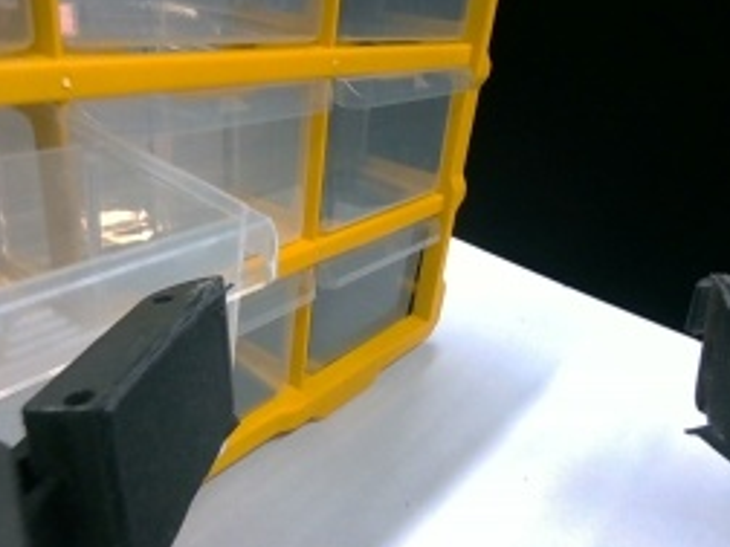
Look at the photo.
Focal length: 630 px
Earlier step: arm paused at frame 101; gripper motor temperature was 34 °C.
What is the direct line distance between the point at (221, 516) and the point at (53, 76) in inches? Just the number.

8.6

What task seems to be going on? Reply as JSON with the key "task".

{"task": "opening or closing a drawer of a small storage cabinet"}

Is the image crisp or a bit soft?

A bit soft

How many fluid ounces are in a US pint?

16 fluid ounces

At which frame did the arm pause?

Frame 101

What distance separates the drawer @ (21, 253) from the point at (586, 360) in inches? Just the number.

15.8

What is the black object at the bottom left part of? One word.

Gripper

distance camera the point at (15, 218)
Answer in inches. Just the number.

7.2

